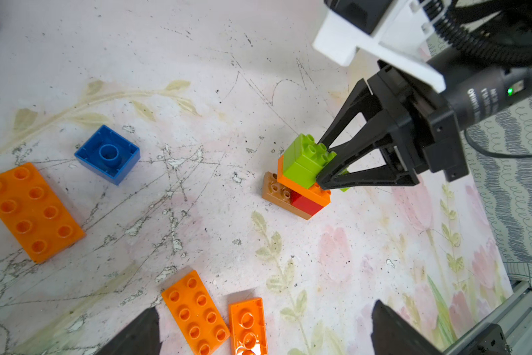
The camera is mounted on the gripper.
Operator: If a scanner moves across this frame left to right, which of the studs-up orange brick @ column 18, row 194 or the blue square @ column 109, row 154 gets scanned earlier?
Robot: the studs-up orange brick
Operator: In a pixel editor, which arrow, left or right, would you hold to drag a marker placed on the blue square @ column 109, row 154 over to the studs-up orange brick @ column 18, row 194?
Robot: left
